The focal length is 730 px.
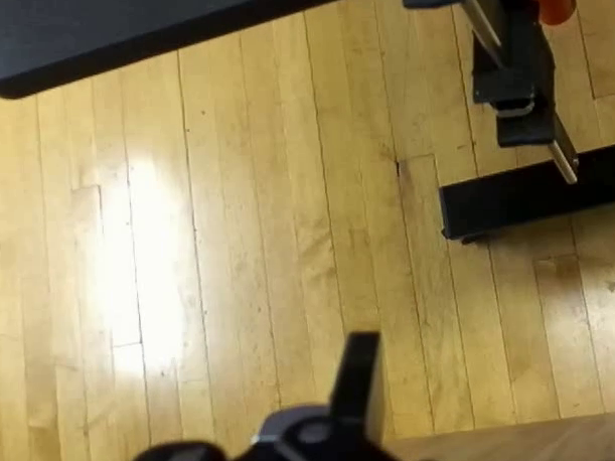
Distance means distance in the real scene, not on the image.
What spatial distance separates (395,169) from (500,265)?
0.214 m

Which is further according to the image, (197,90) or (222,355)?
(197,90)

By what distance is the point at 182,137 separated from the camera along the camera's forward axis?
1.255m

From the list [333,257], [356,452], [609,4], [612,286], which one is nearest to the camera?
[356,452]

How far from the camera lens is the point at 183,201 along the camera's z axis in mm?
1236

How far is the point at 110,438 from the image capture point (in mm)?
1231

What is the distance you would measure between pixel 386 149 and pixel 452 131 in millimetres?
103

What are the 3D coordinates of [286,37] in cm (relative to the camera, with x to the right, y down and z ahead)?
(-2.8, -30.0, 119.3)

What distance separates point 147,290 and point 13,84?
0.974 m

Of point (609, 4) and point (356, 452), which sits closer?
point (356, 452)

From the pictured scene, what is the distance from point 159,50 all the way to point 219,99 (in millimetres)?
977

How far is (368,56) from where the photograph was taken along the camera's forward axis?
3.681ft

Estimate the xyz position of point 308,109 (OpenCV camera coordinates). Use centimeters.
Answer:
(0.5, -18.5, 115.5)

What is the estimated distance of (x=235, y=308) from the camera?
45.73 inches

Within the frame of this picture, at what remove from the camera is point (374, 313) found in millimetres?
1053

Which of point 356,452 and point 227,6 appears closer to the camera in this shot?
point 356,452

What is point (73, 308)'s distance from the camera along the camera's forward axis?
4.279 ft

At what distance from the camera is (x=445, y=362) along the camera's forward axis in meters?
0.993

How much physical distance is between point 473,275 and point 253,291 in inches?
13.72

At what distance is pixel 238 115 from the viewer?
1.213 metres

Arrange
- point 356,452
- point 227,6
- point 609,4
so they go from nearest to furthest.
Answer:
point 356,452 < point 227,6 < point 609,4

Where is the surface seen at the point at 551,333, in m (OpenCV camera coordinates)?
(0.321, 0.136, 0.930)

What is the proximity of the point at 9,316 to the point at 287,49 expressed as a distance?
2.173 feet
